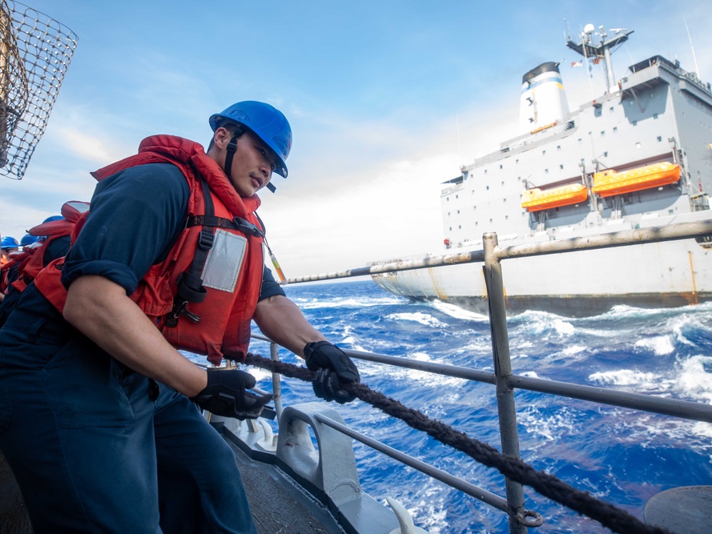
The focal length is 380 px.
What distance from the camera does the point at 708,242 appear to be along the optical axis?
54.9ft

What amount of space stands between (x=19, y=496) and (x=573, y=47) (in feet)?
121

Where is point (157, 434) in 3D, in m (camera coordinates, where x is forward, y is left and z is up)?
(1.51, 0.79, -0.67)

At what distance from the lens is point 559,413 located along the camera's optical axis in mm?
7838

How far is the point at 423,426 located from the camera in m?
1.21

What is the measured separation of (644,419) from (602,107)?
21.9 meters

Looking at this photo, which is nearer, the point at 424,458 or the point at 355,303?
the point at 424,458

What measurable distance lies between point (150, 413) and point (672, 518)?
1.97 m

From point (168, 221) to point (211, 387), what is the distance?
1.75ft

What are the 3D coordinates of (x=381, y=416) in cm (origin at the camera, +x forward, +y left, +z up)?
(861, -59, -344)

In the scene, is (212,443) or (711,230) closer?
(711,230)

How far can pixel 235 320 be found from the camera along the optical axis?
157 centimetres

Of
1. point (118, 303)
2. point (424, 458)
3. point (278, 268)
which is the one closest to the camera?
point (118, 303)

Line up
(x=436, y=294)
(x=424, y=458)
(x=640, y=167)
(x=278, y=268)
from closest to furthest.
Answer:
(x=278, y=268)
(x=424, y=458)
(x=640, y=167)
(x=436, y=294)

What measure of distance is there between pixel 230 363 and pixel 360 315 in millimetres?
25086

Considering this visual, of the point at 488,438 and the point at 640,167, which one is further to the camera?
the point at 640,167

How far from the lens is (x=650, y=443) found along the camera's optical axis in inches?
243

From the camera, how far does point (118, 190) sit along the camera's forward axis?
1083mm

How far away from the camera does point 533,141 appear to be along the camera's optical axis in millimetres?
25774

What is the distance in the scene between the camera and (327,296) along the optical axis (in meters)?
57.6

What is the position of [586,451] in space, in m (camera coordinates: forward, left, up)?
(6.19, -3.83, -3.07)

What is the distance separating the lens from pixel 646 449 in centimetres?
603

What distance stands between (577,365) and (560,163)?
55.1 feet
